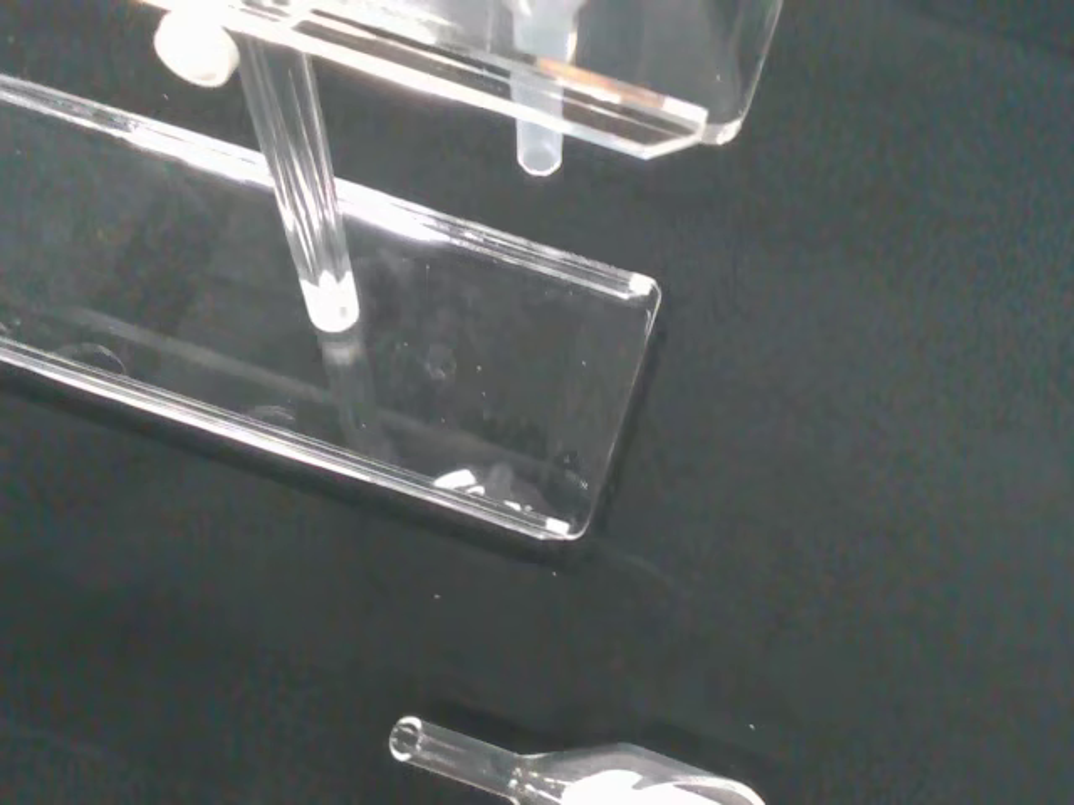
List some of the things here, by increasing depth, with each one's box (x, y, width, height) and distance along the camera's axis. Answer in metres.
1. translucent plastic tube: [507, 0, 79, 176]; 0.158 m
2. clear glass flask: [389, 716, 375, 89]; 0.276 m
3. clear acrylic rack: [0, 0, 779, 542]; 0.338 m

